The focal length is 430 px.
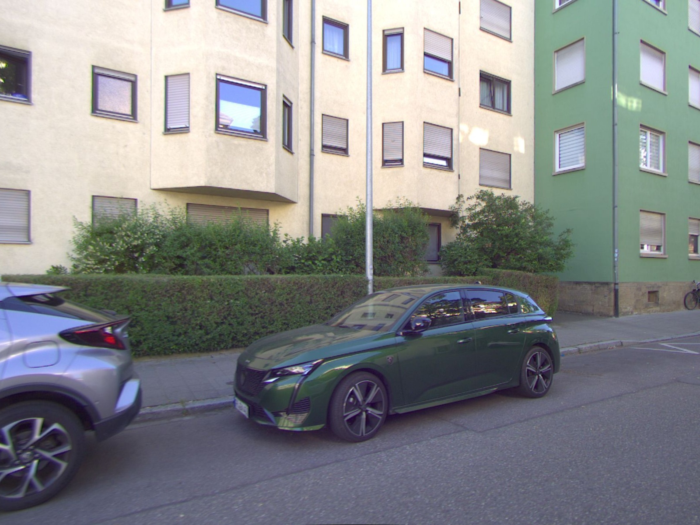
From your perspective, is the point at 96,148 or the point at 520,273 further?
the point at 520,273

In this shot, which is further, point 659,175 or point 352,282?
point 659,175

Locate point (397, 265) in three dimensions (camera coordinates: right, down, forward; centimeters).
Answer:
(122, 8, 1114)

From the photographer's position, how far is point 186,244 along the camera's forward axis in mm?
8931

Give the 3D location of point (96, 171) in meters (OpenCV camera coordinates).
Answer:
(-5.49, -1.89, 9.43)

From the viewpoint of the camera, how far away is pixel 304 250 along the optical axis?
9.98m

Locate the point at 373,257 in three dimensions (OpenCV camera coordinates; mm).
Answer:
(570, -122, 10458)

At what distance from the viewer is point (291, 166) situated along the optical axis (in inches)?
456

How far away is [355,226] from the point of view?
411 inches

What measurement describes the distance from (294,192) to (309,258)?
2475 mm

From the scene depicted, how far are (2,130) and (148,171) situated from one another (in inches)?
104

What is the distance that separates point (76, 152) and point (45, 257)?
7.28 ft

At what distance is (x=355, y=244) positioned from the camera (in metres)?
10.4

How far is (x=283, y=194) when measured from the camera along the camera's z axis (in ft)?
36.2

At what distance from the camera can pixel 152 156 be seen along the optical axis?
990 centimetres

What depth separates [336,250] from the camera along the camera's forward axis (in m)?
10.2

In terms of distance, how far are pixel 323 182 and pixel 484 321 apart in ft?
26.3

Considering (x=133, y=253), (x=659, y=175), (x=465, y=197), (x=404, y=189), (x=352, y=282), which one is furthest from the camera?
(x=659, y=175)

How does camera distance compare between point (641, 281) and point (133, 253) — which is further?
point (641, 281)

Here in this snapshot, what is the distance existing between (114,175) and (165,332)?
436cm

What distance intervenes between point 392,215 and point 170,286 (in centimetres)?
622

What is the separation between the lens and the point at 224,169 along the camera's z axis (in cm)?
984

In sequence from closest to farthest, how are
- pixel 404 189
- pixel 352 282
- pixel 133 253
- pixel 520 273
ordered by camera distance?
1. pixel 133 253
2. pixel 352 282
3. pixel 520 273
4. pixel 404 189
